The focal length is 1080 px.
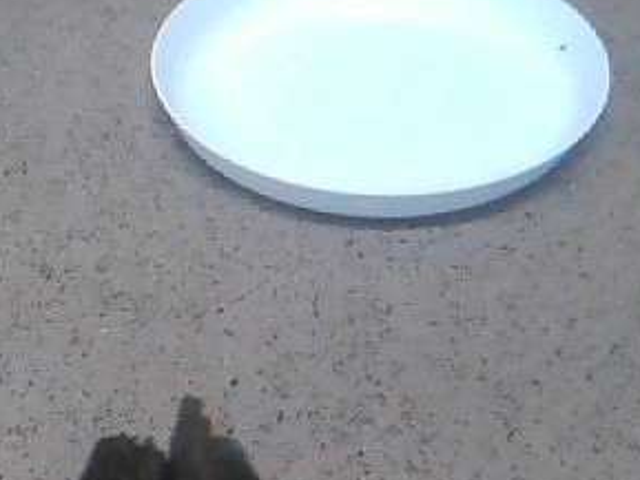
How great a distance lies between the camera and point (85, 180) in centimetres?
42.3

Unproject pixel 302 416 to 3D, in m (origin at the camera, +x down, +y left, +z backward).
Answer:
(0.055, 0.006, -0.340)

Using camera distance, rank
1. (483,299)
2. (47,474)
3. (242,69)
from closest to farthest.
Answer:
(47,474) < (483,299) < (242,69)

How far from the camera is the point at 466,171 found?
0.433 m

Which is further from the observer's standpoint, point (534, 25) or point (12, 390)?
point (534, 25)

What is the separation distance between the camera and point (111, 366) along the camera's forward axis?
0.351 m

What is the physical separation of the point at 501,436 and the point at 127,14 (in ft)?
0.940

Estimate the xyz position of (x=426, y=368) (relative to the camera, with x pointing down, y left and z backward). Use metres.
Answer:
(0.042, -0.034, -0.357)

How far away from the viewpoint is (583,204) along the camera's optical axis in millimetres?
422

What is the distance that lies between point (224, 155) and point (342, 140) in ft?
0.201

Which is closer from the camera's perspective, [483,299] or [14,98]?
[483,299]

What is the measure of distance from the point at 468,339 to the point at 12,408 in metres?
0.151

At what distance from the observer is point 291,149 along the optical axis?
0.440 metres

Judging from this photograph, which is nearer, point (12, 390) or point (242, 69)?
point (12, 390)

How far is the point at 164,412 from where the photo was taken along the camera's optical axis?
1.106 feet

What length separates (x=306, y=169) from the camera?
43.0 centimetres

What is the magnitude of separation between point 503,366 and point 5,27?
0.292 m

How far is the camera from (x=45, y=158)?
0.432 meters

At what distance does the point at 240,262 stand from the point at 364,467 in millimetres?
97

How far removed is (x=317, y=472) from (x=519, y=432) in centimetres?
6.3

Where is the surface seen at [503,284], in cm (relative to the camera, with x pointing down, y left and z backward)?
(1.6, -6.3, -38.9)

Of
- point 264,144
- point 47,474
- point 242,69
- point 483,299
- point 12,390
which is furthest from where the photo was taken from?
point 242,69

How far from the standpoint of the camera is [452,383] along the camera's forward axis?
353 mm
